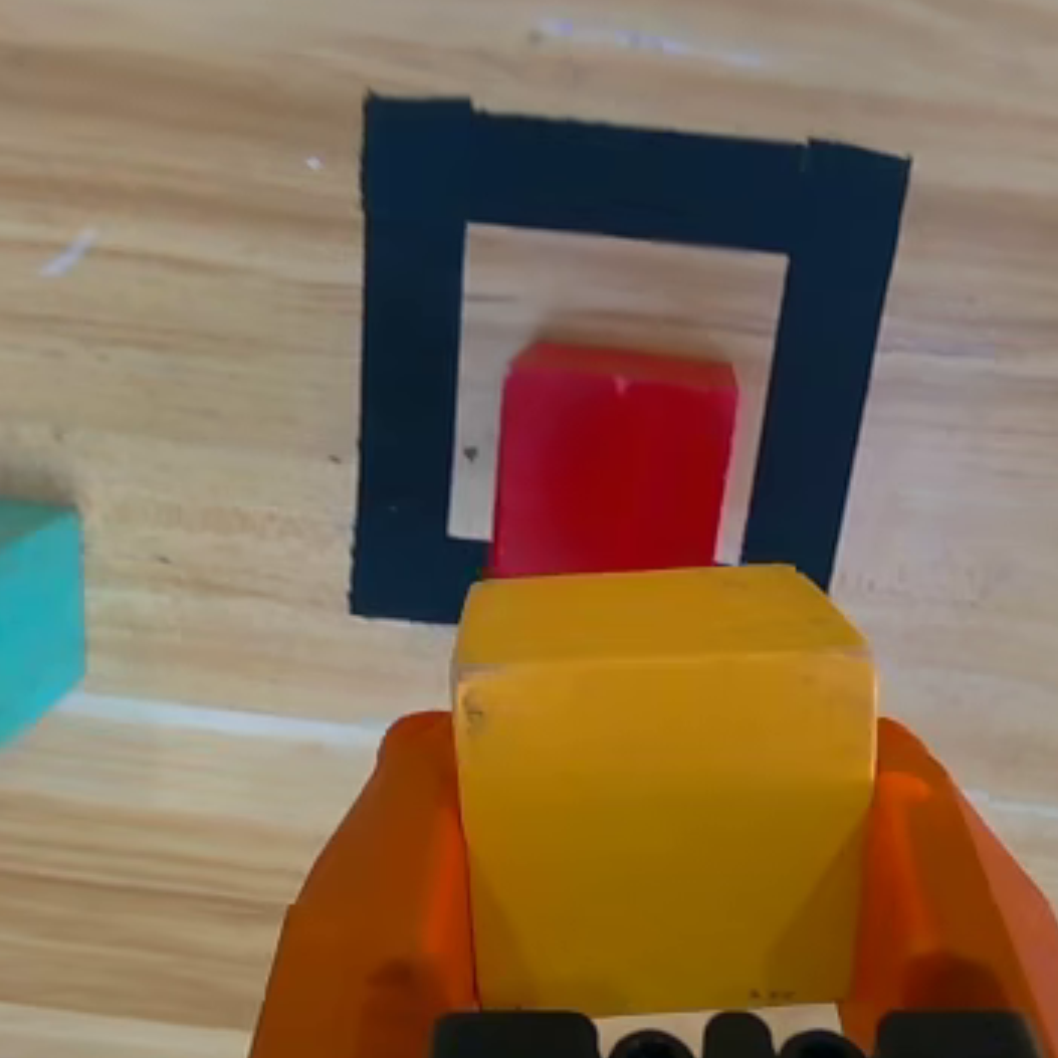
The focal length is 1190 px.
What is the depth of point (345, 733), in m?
0.270
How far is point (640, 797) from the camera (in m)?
0.116
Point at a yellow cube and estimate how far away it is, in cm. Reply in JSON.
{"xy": [667, 730], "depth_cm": 11.4}
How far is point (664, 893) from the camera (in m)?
0.120
